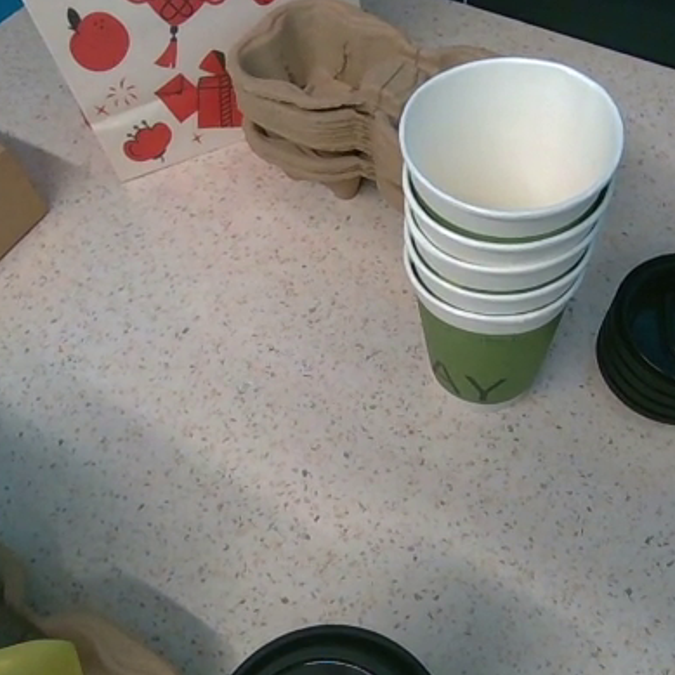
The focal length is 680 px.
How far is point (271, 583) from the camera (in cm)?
36.8
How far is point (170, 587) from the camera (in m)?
0.37
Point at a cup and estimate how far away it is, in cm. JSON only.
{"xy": [512, 141], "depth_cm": 30.4}
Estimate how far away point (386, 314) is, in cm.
44.7
